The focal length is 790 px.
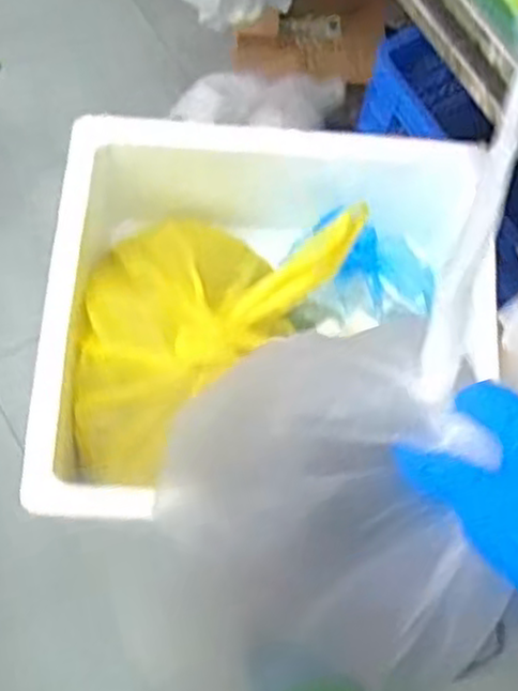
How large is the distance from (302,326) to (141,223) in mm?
243

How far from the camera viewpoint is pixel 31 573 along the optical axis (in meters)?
1.193

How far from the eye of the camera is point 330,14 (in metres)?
1.423

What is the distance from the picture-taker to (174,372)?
2.509 feet

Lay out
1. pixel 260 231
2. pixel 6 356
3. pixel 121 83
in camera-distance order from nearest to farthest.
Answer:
pixel 260 231 → pixel 6 356 → pixel 121 83

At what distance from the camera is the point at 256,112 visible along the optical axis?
124.6 cm

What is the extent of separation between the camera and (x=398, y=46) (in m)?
1.065

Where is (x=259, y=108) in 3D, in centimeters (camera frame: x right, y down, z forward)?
(0.1, -36.9, 124.3)

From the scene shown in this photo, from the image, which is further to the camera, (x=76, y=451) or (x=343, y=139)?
(x=343, y=139)

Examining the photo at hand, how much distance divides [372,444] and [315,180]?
671 millimetres

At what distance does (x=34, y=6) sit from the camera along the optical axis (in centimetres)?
159.3

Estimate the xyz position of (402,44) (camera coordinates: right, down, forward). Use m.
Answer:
(0.190, -0.397, 1.057)

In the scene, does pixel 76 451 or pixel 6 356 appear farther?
pixel 6 356

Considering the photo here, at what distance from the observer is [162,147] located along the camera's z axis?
93.9 centimetres

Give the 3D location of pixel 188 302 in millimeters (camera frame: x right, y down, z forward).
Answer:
(-72, -44, 815)

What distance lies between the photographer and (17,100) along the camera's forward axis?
1514mm

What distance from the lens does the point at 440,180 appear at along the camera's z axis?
0.918 m

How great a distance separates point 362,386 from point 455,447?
51 millimetres

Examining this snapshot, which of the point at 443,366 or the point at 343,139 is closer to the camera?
the point at 443,366

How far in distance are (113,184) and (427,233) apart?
37.9 centimetres

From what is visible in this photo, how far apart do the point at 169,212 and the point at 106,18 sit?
76.8 centimetres

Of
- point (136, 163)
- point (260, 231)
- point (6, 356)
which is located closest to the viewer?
point (136, 163)

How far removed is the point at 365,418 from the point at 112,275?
22.37 inches
